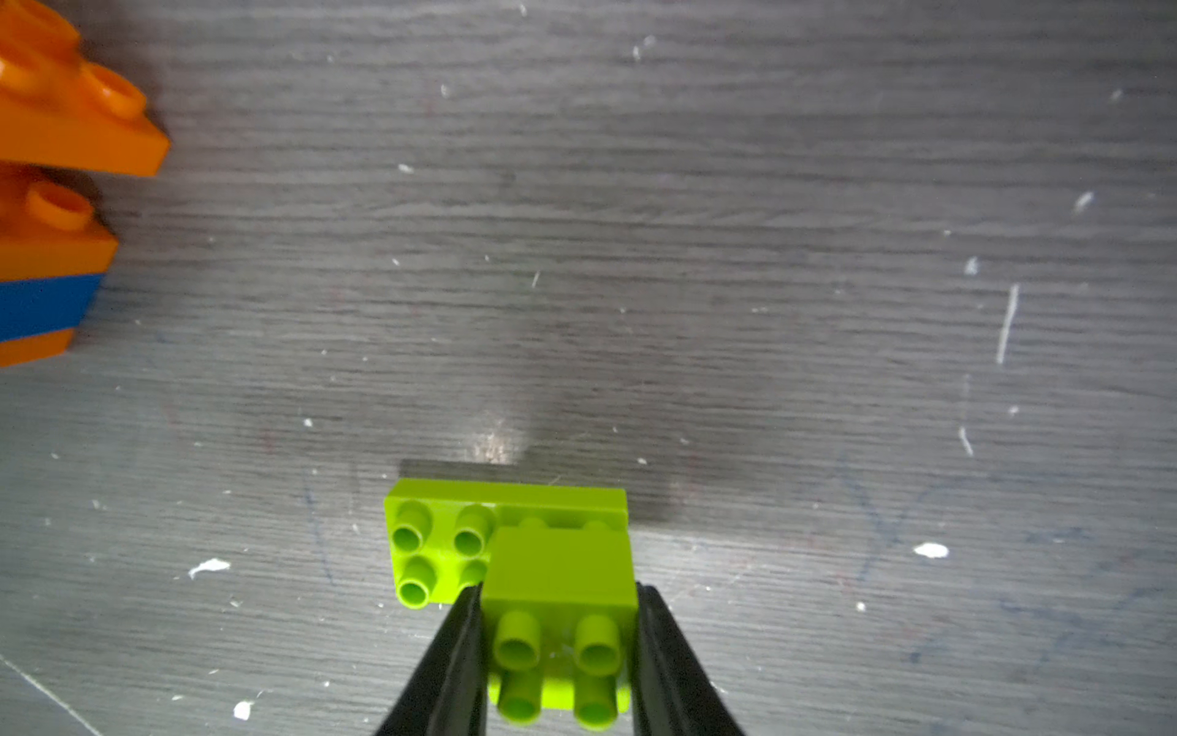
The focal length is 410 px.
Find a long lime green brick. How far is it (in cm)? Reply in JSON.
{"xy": [447, 517], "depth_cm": 10.1}
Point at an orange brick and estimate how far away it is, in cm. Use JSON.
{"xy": [100, 103], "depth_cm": 8.0}
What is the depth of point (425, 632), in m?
0.130
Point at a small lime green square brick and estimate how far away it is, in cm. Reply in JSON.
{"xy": [558, 589], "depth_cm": 8.6}
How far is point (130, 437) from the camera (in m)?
0.120
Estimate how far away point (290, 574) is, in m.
0.129
